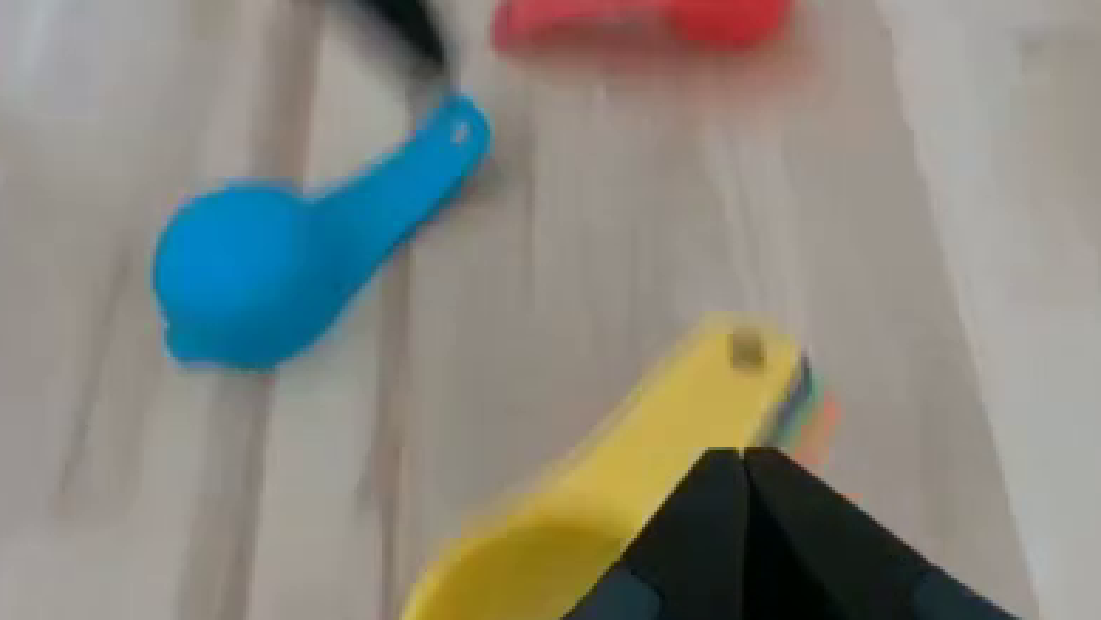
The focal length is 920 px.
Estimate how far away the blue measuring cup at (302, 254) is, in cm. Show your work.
Actual span ~ 10.5 cm
Opposite edges: (162, 310), (454, 194)
Span in pixels = sqrt((454 - 162)**2 + (310 - 194)**2) = 314 px
Depth = focal length * actual span / span in pixels = 920 * 10.5 / 314 = 30.8 cm
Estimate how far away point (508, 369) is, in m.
0.304
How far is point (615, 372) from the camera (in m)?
0.298
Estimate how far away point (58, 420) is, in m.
0.321
